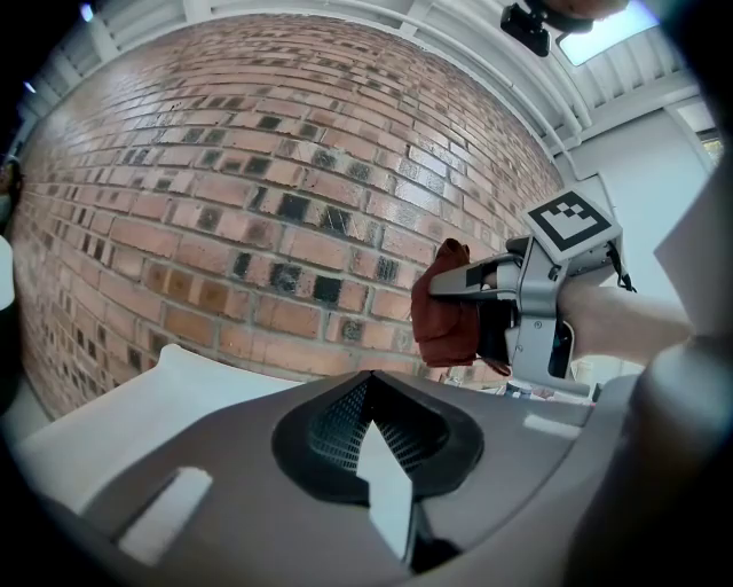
Input: Seen from the camera, which is farther off, the point at (486, 151) or the cloth at (442, 319)? Tell me briefly.
Output: The farther one is the point at (486, 151).
Input: Seen from the camera, which is farther off, the point at (337, 138) or the point at (250, 174)? Tell me briefly.
Output: The farther one is the point at (337, 138).
Input: Seen from the camera, which is farther off, the point at (477, 300) or the point at (285, 231)? Tell me briefly.
Output: The farther one is the point at (285, 231).
Input: Seen from the camera, which is farther off, the point at (226, 319) or the point at (498, 211)? Tell me briefly.
Output: The farther one is the point at (498, 211).
